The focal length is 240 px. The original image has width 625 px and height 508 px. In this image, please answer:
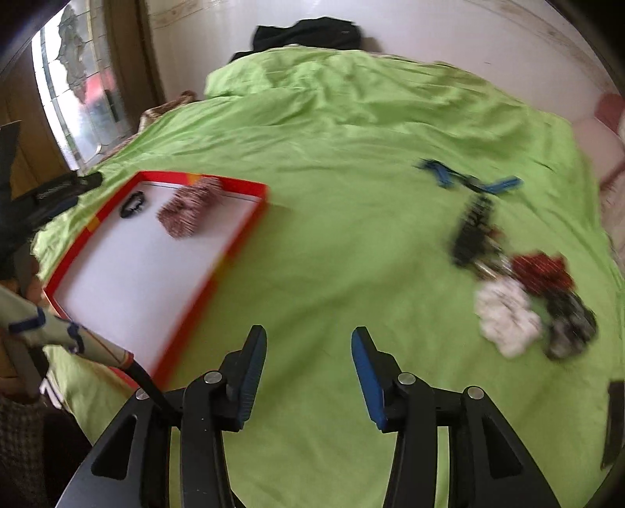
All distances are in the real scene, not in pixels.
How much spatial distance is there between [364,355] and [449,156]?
0.464m

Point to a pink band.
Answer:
[190, 209]

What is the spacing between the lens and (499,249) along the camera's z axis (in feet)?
0.839

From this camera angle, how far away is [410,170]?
348 millimetres

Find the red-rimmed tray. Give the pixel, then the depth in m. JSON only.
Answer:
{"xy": [238, 238], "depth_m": 0.246}

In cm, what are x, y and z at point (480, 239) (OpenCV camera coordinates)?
(20.8, -3.7, 23.5)

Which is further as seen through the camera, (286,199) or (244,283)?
(286,199)

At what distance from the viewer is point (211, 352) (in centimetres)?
18.9

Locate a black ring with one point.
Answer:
[133,204]

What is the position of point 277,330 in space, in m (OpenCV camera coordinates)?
(-0.027, 0.053, 0.204)

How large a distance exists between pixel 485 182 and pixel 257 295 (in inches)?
17.71

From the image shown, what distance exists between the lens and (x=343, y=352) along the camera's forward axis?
0.633ft

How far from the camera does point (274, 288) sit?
229mm

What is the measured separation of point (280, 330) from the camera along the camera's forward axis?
204mm

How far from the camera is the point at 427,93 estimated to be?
1.165 feet

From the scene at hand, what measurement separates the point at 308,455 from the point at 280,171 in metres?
0.358

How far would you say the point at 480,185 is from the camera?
1.115 feet

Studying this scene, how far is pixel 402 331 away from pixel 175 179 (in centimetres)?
37.4

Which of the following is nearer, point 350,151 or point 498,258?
point 498,258

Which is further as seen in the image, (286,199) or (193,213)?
(286,199)
